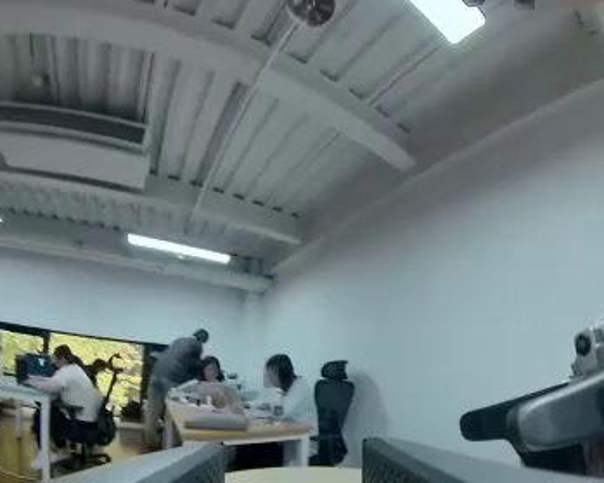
Between the surface at (180, 373) and the surface at (468, 208), the one that comes first in depth is the surface at (468, 208).
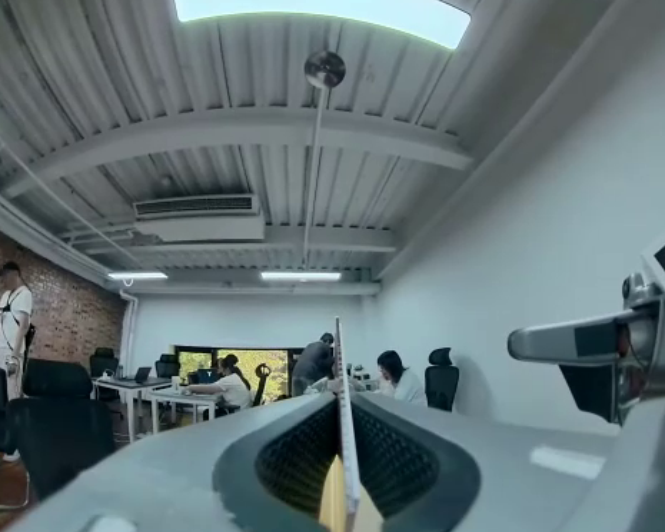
Between the surface at (456, 226) and the surface at (426, 326), the one that comes first in depth is the surface at (456, 226).
